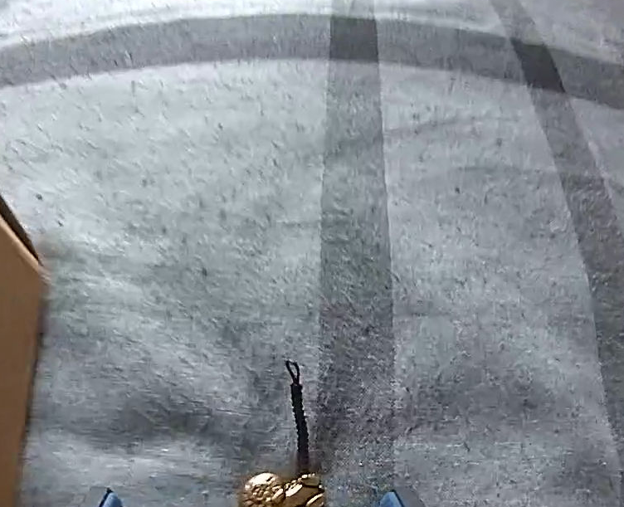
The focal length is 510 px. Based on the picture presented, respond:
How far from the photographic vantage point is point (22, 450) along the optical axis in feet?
0.503

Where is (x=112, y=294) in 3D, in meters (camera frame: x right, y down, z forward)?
(-0.077, 0.014, 0.189)

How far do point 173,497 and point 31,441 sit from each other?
0.195ft

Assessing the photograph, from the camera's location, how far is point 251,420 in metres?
0.165

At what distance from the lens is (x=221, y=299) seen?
0.628 ft

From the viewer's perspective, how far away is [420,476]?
15.3cm

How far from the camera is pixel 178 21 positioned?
0.302m

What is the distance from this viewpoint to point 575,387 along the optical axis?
17.0 centimetres

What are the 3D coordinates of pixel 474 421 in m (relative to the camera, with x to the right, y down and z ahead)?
(0.057, 0.055, 0.164)

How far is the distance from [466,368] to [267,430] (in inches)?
2.92

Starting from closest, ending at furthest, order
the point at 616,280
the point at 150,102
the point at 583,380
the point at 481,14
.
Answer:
1. the point at 583,380
2. the point at 616,280
3. the point at 150,102
4. the point at 481,14

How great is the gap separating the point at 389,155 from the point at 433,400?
4.54 inches

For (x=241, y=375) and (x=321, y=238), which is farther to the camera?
(x=321, y=238)

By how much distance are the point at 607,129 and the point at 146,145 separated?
252 millimetres

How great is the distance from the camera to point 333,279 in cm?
19.6

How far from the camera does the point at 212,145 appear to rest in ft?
0.773

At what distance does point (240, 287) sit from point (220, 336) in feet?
0.070

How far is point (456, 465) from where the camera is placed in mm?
155

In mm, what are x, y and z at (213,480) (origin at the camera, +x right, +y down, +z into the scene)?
(-32, 74, 153)

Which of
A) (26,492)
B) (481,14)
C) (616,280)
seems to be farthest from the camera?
(481,14)

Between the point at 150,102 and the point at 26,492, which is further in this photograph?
the point at 150,102

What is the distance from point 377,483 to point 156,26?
29.3 centimetres

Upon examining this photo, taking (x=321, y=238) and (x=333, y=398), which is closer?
(x=333, y=398)
